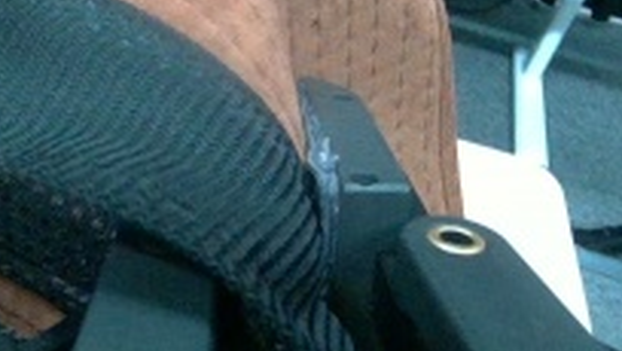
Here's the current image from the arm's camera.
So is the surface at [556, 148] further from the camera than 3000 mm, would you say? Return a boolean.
false
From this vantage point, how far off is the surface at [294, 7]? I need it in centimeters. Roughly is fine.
about 16 cm
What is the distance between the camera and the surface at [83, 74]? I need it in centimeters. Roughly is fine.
about 8 cm
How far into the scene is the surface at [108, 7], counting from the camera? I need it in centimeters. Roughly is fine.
about 8 cm
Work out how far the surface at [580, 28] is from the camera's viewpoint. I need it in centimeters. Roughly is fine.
about 214 cm
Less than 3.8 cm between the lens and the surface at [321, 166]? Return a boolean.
false
